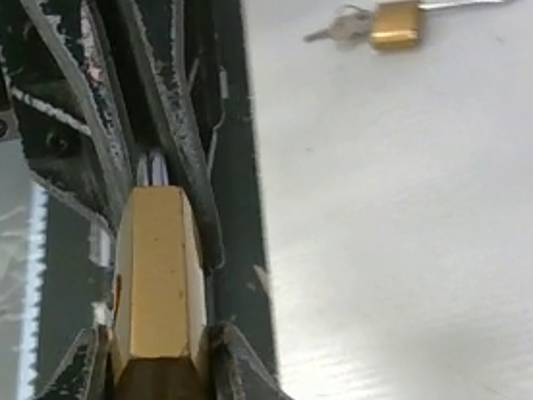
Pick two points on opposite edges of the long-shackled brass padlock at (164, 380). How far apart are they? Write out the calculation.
Physical size: about 1.4 cm
Endpoints: (114, 380), (209, 380)
Size in pixels = 209 - 114 = 95 px
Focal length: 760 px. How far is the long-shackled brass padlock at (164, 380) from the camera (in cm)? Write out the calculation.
Distance from the camera = focal length * physical size / size in pixels = 760 * 1.4 / 95 = 11.2 cm
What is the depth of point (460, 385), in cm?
34.8
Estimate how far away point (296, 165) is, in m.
0.446
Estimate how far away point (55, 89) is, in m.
0.194
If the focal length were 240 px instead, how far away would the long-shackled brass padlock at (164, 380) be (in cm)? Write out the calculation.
Distance from the camera = focal length * physical size / size in pixels = 240 * 1.4 / 95 = 3.5 cm
